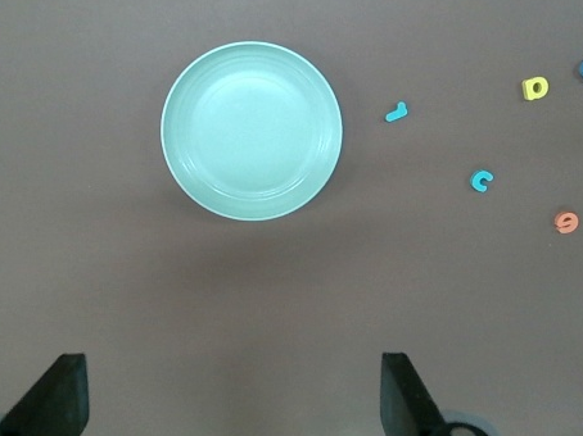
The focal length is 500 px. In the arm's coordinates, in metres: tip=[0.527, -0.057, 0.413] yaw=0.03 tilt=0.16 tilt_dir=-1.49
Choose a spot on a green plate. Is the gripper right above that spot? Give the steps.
Green plate: pixel (251, 122)
Where the gripper would land: (254, 143)
Gap right in the picture ≈ -0.003 m
Gap up in the picture ≈ 0.023 m
Picture right, in the arm's axes = (cos(yaw), sin(yaw)) = (cos(0.03), sin(0.03)) = (1.000, 0.030)
Picture up, in the arm's axes = (-sin(yaw), cos(yaw)) = (-0.030, 1.000)
Move = gap right × picture right + gap up × picture up = -0.003 × (1.000, 0.030) + 0.023 × (-0.030, 1.000) = (-0.004, 0.023) m
Goal = tip + move = (0.527, -0.057) + (-0.004, 0.023) = (0.523, -0.034) m
Length of the move = √((-0.004)² + 0.023²) = 0.023 m
Lined up (within 0.02 m)? 0.023 ≥ 0.02, so no
